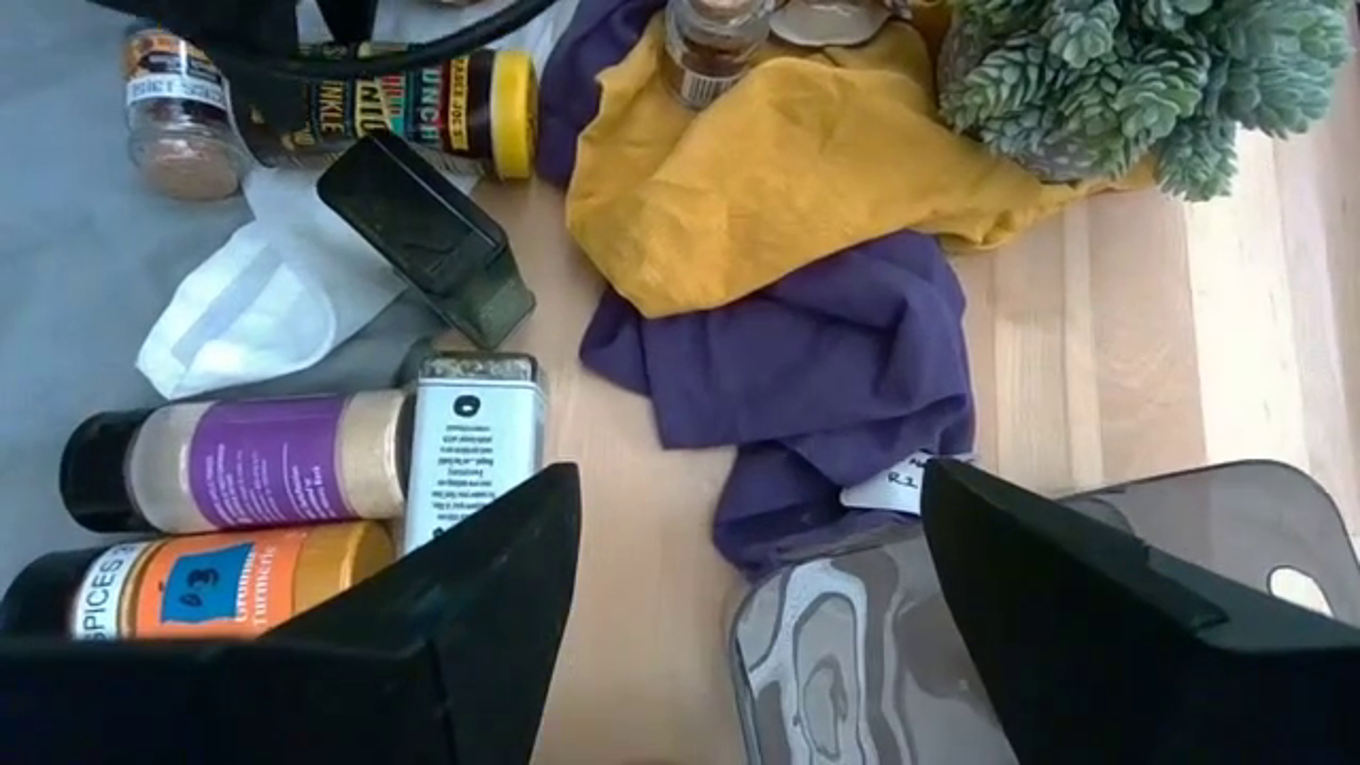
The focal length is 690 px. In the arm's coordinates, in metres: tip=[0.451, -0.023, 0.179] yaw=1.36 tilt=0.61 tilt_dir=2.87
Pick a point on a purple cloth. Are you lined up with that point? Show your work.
Purple cloth: pixel (787, 383)
Spot straight below the gripper: (678, 533)
Offset right in the image ≈ 0.040 m
Offset up in the image ≈ 0.057 m
Image right, in the arm's axes = (cos(yaw), sin(yaw)) = (cos(1.36), sin(1.36)) = (0.209, 0.978)
Image up, in the arm's axes = (-sin(yaw), cos(yaw)) = (-0.978, 0.209)
Move = offset right · image right + offset up · image up = 0.040 · (0.209, 0.978) + 0.057 · (-0.978, 0.209) = (-0.047, 0.051) m
New position = tip + move = (0.451, -0.023) + (-0.047, 0.051) = (0.404, 0.028) m
Length of the move = √((-0.047)² + 0.051²) = 0.069 m
Lined up (within 0.02 m)? 0.069 ≥ 0.02, so no
